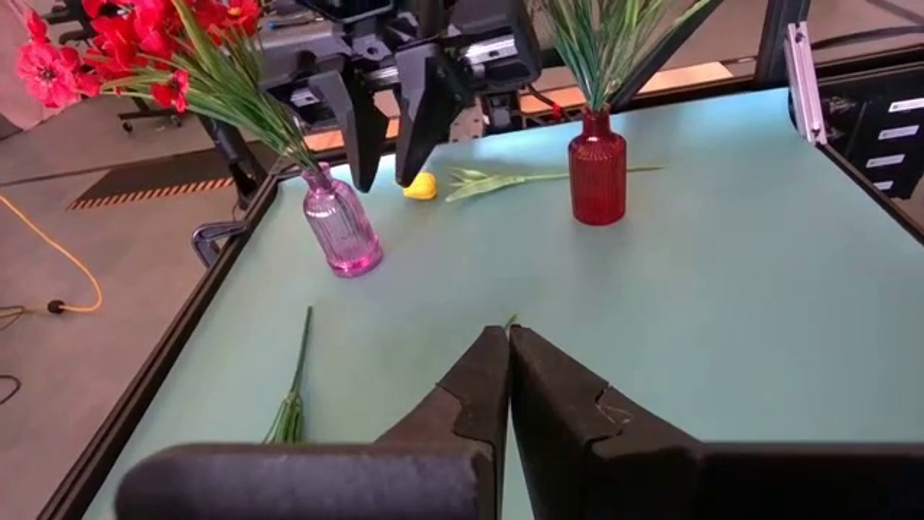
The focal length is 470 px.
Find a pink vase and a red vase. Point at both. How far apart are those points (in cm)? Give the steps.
Pink vase: at (342, 221), depth ≈ 49.9 cm
Red vase: at (598, 171), depth ≈ 47.5 cm
Gap in the image plane ≈ 27.0 cm
Depth gap = 49.9 - 47.5 = 2.4 cm
Total distance = sqrt(gap in the image plane^2 + depth gap^2) = sqrt(27.0^2 + 2.4^2) = 27.1 cm
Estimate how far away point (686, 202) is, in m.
0.510
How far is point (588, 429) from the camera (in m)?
0.061
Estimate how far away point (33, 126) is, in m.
4.359
